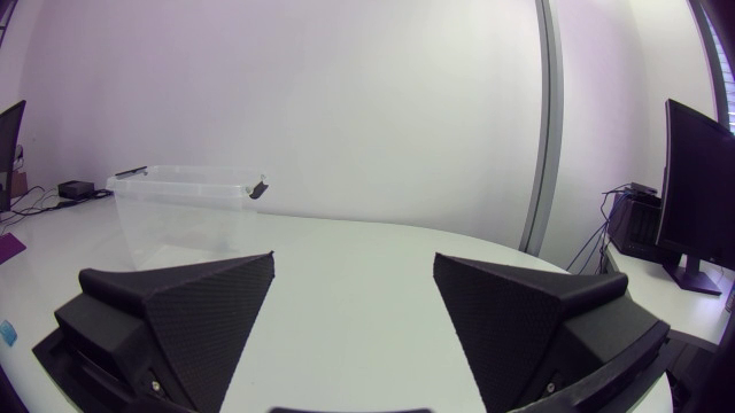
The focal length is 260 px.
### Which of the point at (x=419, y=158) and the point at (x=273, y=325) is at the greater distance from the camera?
The point at (x=419, y=158) is more distant.

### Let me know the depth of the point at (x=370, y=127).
76.1 cm, roughly.

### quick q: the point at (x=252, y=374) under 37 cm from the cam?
yes

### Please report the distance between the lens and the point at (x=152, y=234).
Estimated at 33.4 cm.

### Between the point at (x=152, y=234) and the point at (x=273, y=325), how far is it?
Just about 25.5 cm.

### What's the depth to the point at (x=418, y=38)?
About 70.2 cm from the camera.

